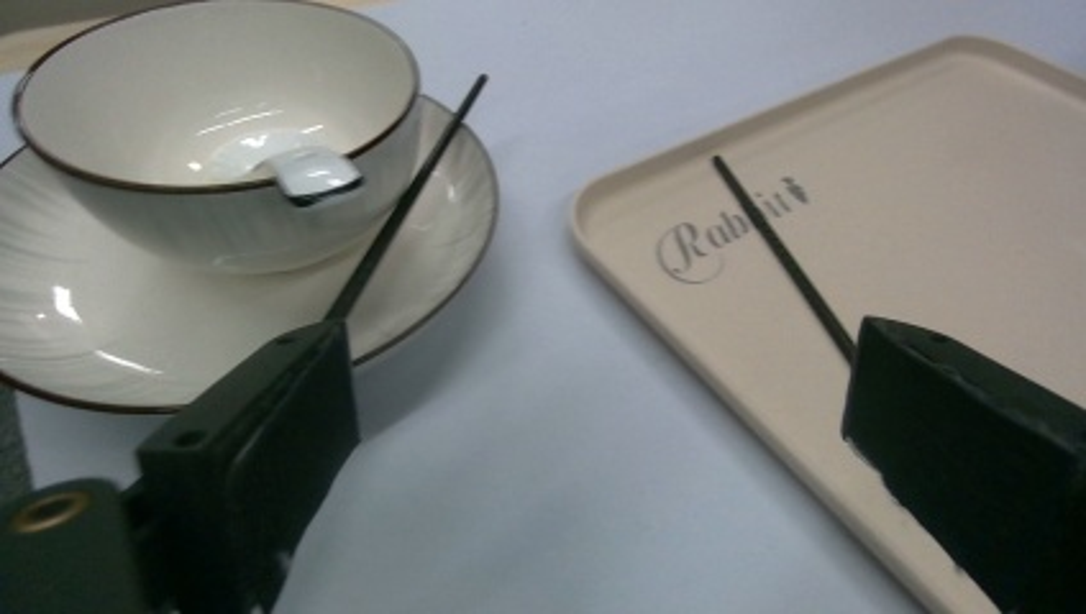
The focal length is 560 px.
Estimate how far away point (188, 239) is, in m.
0.156
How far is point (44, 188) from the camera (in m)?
0.209
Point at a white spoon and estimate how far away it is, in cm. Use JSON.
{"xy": [308, 172], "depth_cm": 13.2}
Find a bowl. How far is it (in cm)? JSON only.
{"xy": [218, 116], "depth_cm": 21.5}
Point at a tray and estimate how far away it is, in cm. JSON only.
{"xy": [615, 244], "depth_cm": 24.4}
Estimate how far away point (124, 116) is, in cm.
19.2
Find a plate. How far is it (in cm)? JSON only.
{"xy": [80, 336], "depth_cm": 18.5}
